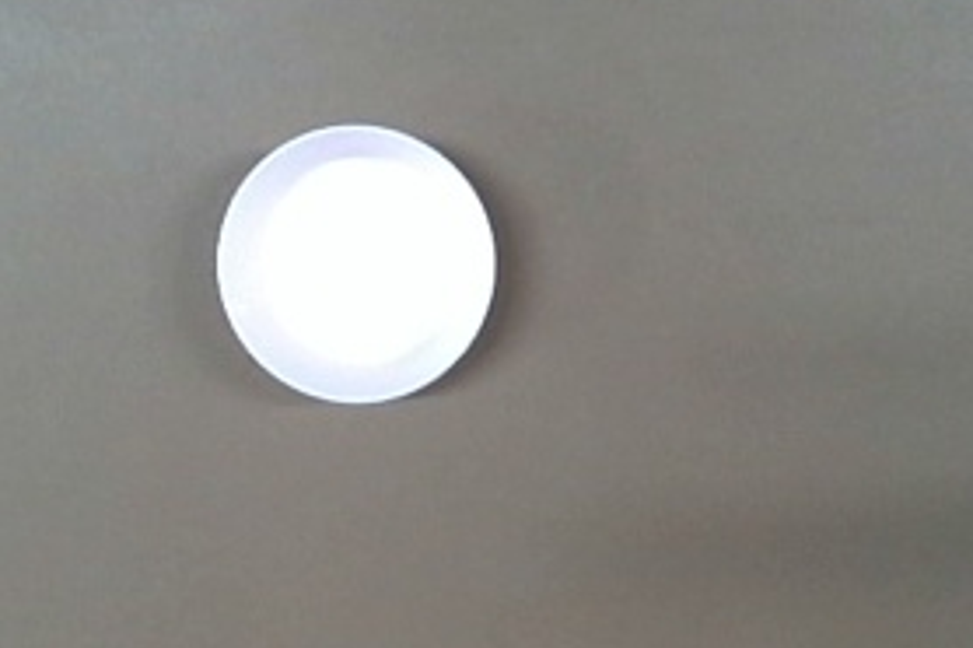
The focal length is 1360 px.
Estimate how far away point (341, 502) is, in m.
0.644
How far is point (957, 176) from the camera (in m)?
0.617
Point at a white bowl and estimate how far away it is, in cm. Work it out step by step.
Pixel: (358, 239)
Edges: (218, 264), (495, 264)
Apparent size = 495 − 218 = 277 px
Real size ≈ 12.4 cm
Depth = focal length × real size ÷ apparent size = 1360 × 12.4 ÷ 277 = 60.9 cm
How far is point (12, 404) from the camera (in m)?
0.637
